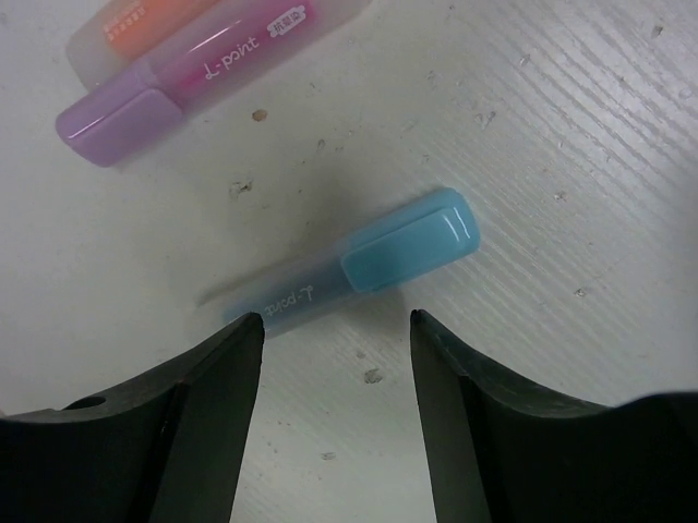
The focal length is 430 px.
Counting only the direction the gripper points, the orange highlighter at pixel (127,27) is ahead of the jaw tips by 6.6 centimeters.
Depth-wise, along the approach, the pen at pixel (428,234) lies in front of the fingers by 1.4 centimeters.
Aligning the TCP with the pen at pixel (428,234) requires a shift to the right.
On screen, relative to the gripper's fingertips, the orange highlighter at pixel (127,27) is higher.
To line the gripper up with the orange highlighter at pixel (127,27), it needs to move 6.7 centimeters to the left.
